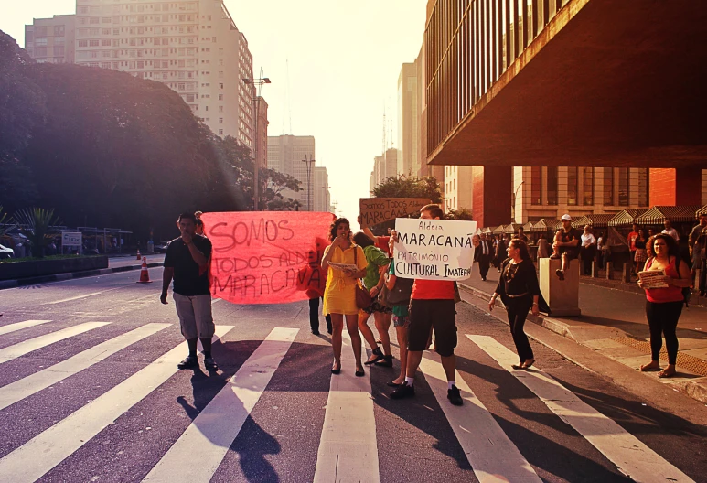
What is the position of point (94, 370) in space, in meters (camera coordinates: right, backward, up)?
(-3.09, -6.21, -1.55)

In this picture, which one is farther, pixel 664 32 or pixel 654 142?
pixel 654 142

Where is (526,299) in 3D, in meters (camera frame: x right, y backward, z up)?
(2.25, -6.77, -0.76)

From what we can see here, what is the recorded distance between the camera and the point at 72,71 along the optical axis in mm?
51406

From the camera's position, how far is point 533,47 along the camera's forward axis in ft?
42.9

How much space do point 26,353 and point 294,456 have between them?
508 centimetres

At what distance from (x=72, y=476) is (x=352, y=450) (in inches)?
76.9

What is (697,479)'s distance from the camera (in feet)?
12.0

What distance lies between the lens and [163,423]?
4551 mm

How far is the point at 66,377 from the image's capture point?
233 inches

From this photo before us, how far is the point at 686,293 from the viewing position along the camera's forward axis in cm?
692

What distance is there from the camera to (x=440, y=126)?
2939 cm

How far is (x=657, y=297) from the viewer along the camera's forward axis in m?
6.36

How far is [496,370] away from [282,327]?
13.9 feet

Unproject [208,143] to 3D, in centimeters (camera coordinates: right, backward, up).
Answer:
(-1760, -6291, 1190)

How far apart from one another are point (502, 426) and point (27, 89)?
4896 centimetres

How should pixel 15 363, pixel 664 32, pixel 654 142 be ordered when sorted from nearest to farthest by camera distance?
1. pixel 15 363
2. pixel 664 32
3. pixel 654 142

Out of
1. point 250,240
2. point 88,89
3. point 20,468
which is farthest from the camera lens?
point 88,89

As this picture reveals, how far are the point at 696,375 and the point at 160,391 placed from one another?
622 cm

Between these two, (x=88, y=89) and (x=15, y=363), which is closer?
(x=15, y=363)

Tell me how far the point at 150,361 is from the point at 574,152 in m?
23.6

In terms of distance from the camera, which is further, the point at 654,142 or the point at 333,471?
the point at 654,142

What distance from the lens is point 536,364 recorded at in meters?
7.14
